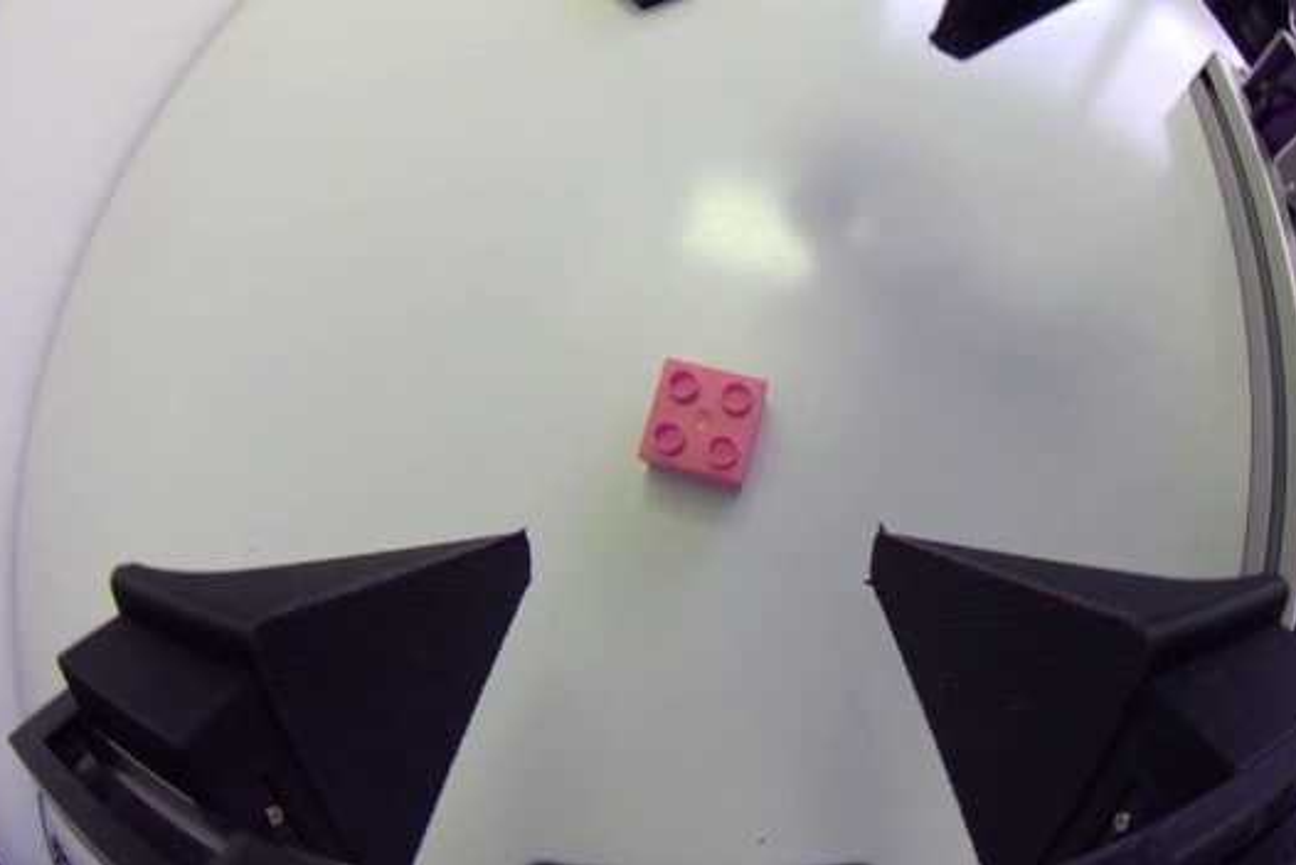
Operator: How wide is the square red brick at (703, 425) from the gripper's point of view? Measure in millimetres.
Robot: roughly 31mm
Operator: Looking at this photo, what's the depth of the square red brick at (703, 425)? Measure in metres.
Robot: roughly 0.160m
